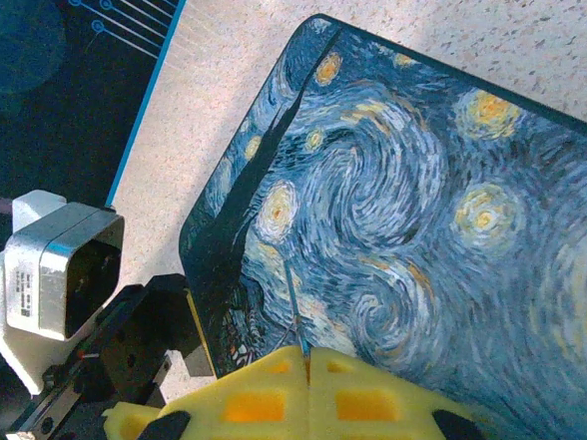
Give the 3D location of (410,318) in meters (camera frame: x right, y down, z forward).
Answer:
(0.028, 0.024, 0.092)

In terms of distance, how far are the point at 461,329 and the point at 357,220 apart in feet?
0.135

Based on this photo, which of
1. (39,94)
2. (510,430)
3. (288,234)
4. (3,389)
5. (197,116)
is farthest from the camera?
(39,94)

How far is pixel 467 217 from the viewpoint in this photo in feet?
0.283

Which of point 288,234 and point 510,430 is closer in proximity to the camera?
point 510,430

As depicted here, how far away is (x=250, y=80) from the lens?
0.362 metres

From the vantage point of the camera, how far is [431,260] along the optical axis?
9.2 centimetres

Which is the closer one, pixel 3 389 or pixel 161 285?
pixel 3 389

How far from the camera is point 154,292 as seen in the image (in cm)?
21.7

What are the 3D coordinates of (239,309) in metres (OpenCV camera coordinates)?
(-0.020, 0.033, 0.144)

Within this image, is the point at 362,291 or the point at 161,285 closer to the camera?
the point at 362,291

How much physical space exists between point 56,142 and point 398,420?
2.315ft

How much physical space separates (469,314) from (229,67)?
38.5cm

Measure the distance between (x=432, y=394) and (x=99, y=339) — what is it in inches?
6.45

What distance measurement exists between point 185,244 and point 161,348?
72mm

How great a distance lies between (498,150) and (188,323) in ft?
0.618

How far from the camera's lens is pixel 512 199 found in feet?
0.261

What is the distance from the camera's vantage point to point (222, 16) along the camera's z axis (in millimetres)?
468

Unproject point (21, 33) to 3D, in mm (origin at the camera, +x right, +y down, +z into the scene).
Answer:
(-391, -269, 570)

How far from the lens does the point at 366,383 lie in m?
0.072

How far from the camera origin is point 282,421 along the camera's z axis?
62 millimetres

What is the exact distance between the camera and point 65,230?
0.148 m

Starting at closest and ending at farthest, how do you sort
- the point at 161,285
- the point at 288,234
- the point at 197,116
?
the point at 288,234
the point at 161,285
the point at 197,116
